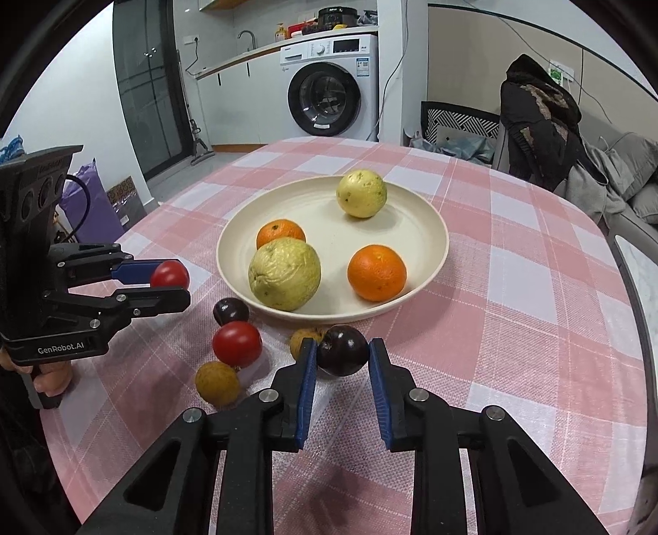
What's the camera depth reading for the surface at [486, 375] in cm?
12.8 cm
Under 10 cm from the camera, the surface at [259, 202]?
nope
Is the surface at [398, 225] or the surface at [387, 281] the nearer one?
the surface at [387, 281]
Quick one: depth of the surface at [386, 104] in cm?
111.0 cm
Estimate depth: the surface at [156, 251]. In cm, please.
26.0 cm
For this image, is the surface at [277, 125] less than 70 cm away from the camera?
nope
